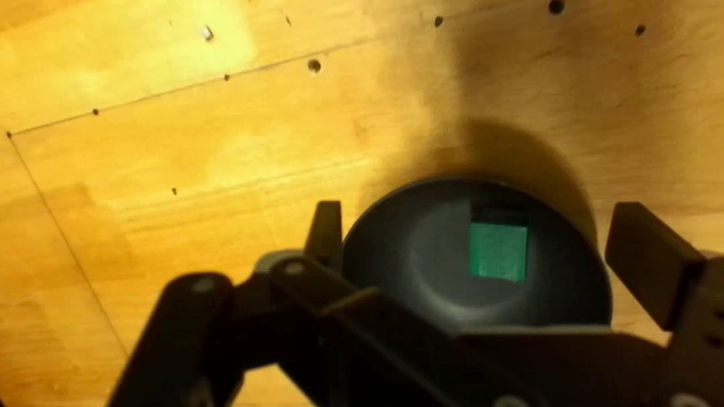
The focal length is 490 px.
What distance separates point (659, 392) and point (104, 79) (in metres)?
0.45

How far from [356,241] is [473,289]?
3.92 inches

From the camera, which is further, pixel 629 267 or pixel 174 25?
pixel 174 25

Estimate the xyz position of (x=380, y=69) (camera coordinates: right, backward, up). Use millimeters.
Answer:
(13, -340, 93)

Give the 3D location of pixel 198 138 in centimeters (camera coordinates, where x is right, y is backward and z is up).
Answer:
(-13.2, -40.7, 5.3)

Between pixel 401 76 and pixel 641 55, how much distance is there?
150mm

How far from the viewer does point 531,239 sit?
0.35 meters

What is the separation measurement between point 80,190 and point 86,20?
153mm

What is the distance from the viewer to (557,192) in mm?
331

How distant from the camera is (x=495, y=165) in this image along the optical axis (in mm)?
339

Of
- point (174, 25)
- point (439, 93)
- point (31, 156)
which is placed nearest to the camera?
point (439, 93)

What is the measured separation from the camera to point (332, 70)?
13.84 inches

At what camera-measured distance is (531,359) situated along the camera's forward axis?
0.285 feet

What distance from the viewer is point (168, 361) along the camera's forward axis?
8.7 centimetres

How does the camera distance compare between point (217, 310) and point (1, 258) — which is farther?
point (1, 258)

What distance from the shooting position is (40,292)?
1.748 feet

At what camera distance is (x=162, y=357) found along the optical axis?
8.8 cm

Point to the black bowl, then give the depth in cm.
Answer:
[394, 249], 37.2 cm

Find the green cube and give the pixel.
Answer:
(498, 252)
